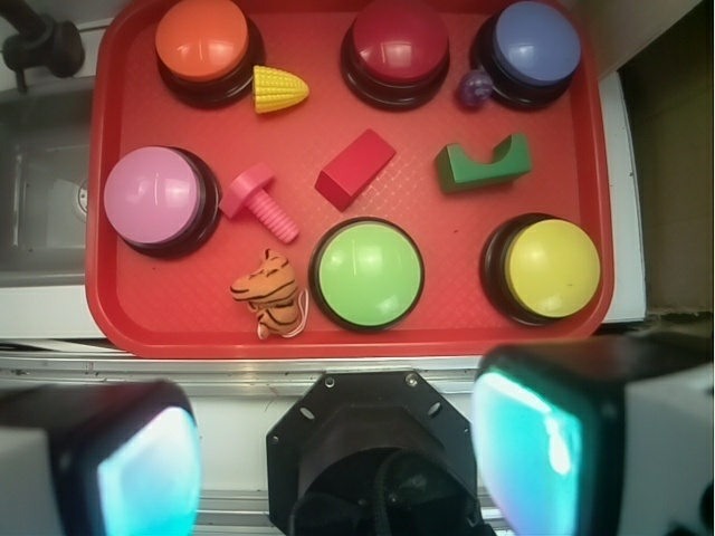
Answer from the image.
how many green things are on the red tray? there are two green things on the tray.
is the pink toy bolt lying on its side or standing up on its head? it's lying on its side.
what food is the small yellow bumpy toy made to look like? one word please corn
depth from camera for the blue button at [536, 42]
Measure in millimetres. Approximately 262 mm
